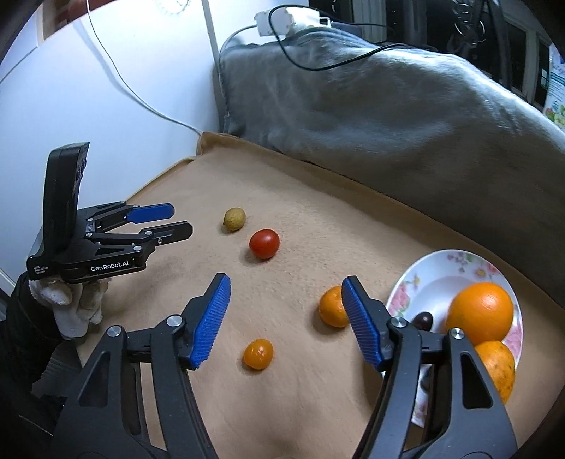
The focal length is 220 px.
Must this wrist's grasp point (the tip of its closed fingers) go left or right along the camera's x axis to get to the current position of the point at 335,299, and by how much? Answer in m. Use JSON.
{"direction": "right", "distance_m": 0.041}

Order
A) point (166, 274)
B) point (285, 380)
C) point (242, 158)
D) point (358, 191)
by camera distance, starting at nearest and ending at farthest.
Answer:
point (285, 380) < point (166, 274) < point (358, 191) < point (242, 158)

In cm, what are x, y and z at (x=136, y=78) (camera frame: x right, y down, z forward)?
(-24.6, -24.0, 23.8)

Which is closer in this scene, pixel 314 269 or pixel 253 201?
pixel 314 269

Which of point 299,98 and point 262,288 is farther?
point 299,98

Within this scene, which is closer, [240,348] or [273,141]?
[240,348]

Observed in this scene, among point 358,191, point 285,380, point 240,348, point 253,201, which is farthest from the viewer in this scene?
point 253,201

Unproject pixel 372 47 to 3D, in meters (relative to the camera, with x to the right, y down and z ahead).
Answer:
(0.096, -0.193, 0.164)

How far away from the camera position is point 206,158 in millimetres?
397

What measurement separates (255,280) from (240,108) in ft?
1.019

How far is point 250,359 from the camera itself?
0.153 meters

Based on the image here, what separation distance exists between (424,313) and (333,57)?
0.901 feet

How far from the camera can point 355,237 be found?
24.0 centimetres

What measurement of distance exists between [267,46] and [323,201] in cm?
25.6

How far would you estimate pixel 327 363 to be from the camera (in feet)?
0.514

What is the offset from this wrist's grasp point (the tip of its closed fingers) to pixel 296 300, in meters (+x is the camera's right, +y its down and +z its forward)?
(0.011, 0.039, 0.072)

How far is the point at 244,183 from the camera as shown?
32.9 cm

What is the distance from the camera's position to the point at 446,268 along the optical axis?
17.3cm

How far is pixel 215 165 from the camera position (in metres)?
0.375

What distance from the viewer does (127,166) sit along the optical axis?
0.310m

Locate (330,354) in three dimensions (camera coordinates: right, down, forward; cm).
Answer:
(4.0, 11.4, 16.2)

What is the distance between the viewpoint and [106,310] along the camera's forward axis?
19.8cm

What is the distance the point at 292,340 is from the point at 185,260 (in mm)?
159

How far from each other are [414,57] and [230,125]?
1.113 feet

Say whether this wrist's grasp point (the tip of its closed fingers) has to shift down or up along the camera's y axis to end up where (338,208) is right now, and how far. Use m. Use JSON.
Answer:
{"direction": "up", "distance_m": 0.056}

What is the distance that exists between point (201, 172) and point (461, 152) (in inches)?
15.33

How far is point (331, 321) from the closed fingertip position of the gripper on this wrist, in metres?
0.072
